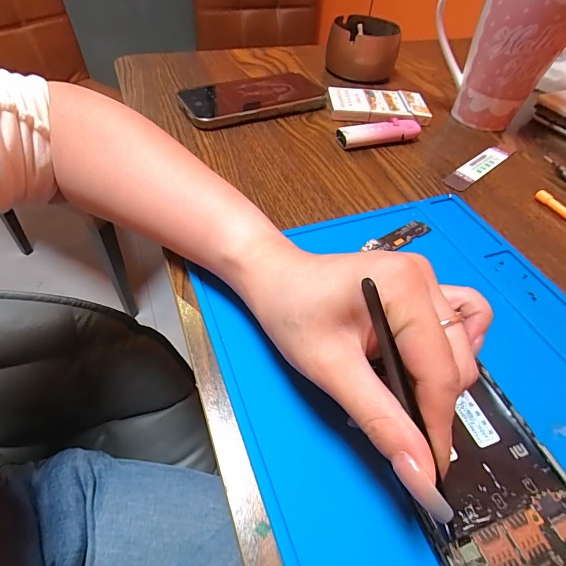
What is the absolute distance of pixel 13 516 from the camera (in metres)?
0.288

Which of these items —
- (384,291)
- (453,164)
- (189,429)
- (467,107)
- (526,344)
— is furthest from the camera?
(189,429)

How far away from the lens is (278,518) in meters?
0.155

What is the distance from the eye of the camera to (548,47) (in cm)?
32.3

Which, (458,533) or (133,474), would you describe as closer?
(458,533)

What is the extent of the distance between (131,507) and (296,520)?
0.851 feet

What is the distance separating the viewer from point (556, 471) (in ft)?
0.553

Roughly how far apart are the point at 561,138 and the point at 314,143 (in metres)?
0.281

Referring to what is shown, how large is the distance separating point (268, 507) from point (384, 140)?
32.4 cm

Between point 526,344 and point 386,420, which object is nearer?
point 386,420

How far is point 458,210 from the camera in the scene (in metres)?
0.295

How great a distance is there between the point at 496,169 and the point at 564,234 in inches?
3.55

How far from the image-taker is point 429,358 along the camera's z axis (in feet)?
0.421

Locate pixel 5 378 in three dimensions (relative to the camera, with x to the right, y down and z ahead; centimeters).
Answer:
(-30.7, 10.6, 40.6)

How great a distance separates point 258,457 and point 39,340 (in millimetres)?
361

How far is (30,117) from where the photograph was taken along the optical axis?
0.781ft

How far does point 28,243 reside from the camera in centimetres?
123.5

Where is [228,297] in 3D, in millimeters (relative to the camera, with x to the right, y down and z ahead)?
(-33, 9, 224)

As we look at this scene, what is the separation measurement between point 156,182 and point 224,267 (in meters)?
0.070

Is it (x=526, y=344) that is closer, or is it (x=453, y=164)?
(x=526, y=344)

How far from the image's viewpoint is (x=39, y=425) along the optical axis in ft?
1.470

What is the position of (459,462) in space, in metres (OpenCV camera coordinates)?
(0.081, 0.083, 0.169)

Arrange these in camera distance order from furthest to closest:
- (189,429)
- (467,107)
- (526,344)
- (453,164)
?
(189,429), (467,107), (453,164), (526,344)
